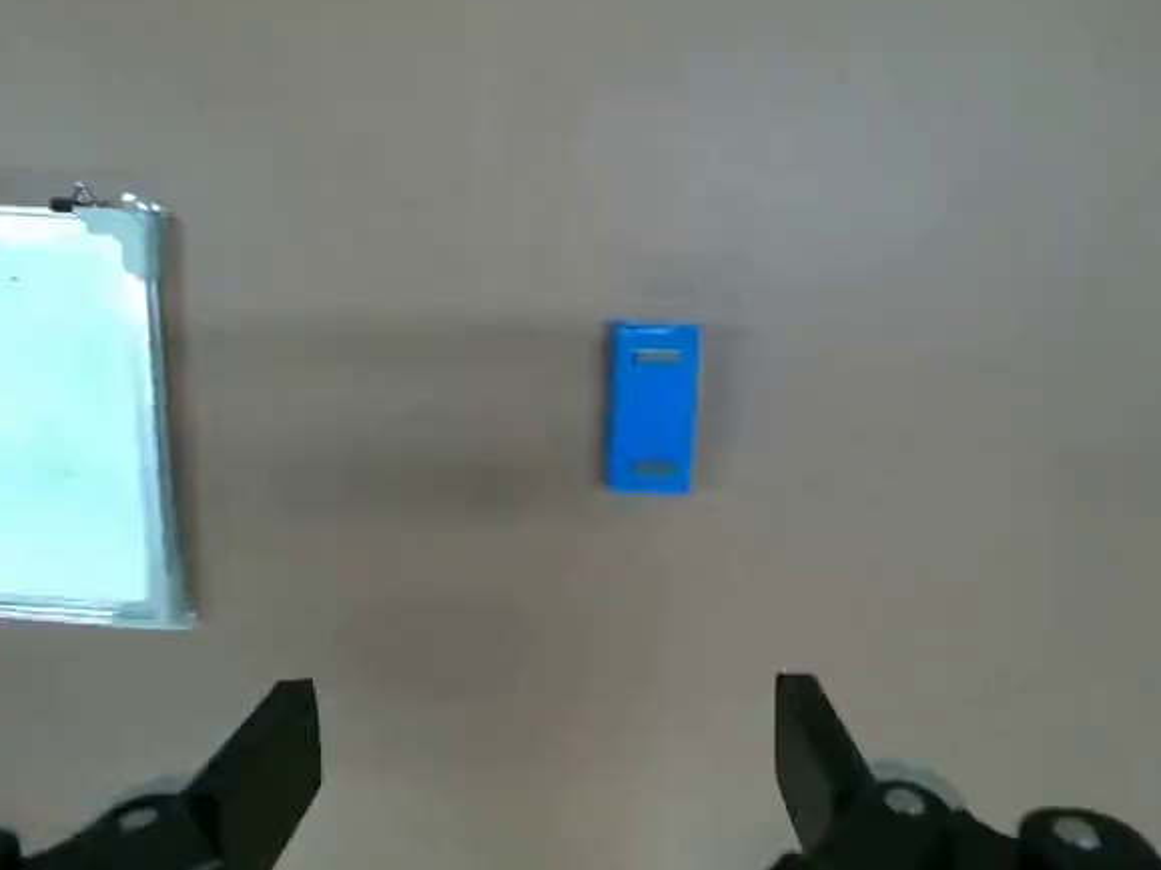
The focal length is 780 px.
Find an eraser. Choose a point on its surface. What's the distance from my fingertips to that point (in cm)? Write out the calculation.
Where the fingertips would meet: at (553, 680), depth ≈ 15.6 cm
Eraser: at (652, 407), depth ≈ 48.4 cm
Forward = object depth − fingertip depth = 48.4 − 15.6 = 32.8 cm
Right of the fingertips ≈ 4.4 cm
Down from the fingertips ≈ -5.5 cm
Total distance = √(forward² + right² + down²) = √(32.8² + 4.4² + (-5.5)²) = 33.5 cm
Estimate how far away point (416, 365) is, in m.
0.519
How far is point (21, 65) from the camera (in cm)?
49.3
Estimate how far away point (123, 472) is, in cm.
54.1
